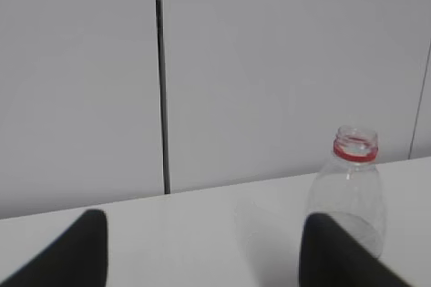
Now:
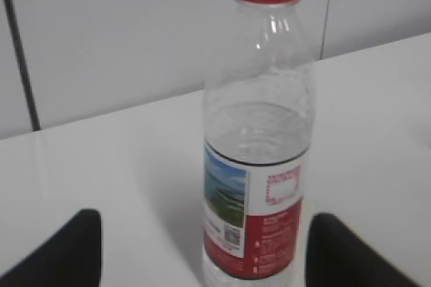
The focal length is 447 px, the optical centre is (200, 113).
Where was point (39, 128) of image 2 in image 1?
[169, 192]
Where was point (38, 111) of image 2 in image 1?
[171, 179]
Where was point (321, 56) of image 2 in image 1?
[409, 156]
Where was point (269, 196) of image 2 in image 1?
hidden
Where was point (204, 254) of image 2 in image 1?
out of view
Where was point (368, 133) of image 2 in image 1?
out of view
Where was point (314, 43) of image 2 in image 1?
[405, 142]
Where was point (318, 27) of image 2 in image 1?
[409, 130]
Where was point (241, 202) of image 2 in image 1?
out of view
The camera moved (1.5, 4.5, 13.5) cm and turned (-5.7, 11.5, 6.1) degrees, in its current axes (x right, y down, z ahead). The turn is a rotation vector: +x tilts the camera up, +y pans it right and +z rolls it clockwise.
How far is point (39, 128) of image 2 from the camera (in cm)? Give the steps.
In image 1: (169, 192)
Lens distortion: small
Without the rotation = (169, 192) rotated by (5.7, -11.5, -6.1) degrees = (84, 156)
Disparity in x = 84 - 39 = 45 px
Pixels from centre = 84 - 200 = -116 px
Depth = (focal length * move right - pixels from centre * move ahead) / disparity = (447 * 1.5 - (-116) * 13.5) / 45 = (670.5 - (-1566)) / 45 = 2236.5 / 45 = 49.7 cm
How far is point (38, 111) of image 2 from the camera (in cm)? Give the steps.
In image 1: (171, 179)
Lens distortion: small
Without the rotation = (171, 179) rotated by (5.7, -11.5, -6.1) degrees = (84, 143)
Disparity in x = 84 - 38 = 46 px
Pixels from centre = 84 - 200 = -116 px
Depth = (focal length * move right - pixels from centre * move ahead) / disparity = (447 * 1.5 - (-116) * 13.5) / 46 = (670.5 - (-1566)) / 46 = 2236.5 / 46 = 48.6 cm
